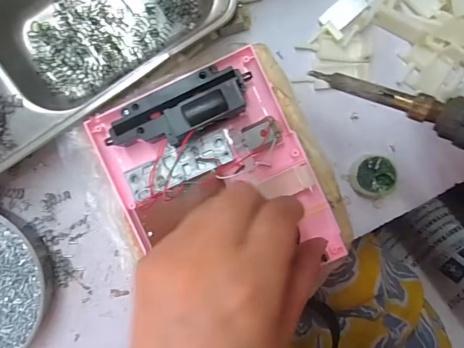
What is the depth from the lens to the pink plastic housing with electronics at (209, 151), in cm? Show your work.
Edge pixels: (230, 53), (327, 263)
Physical size across the view ≈ 15.9 cm
Size in pixels = sqrt((327 - 230)^2 + (263 - 53)^2) = 231 px
Focal length ≈ 340 px
Distance = focal length * physical size / size in pixels = 340 * 15.9 / 231 = 23.4 cm
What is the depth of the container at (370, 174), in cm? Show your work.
Edge pixels: (348, 177), (397, 177)
Physical size across the view ≈ 3.9 cm
Size in pixels = 397 - 348 = 49 px
Distance = focal length * physical size / size in pixels = 340 * 3.9 / 49 = 27.1 cm
